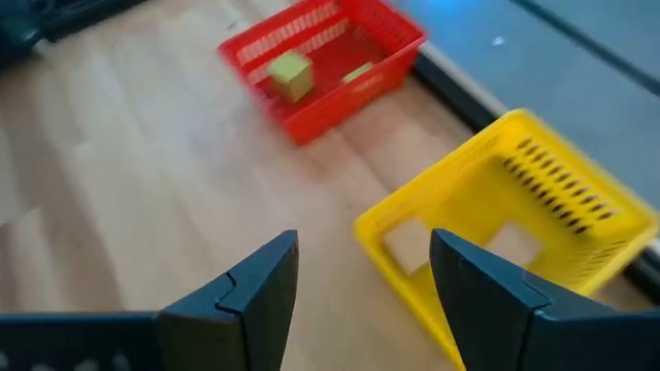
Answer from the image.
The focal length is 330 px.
the yellow bin @ (482, 196) lateral side vs the fingertips ... Right.
the yellow bin @ (482, 196) along-axis offset from the gripper tips ... 15.8 centimeters.
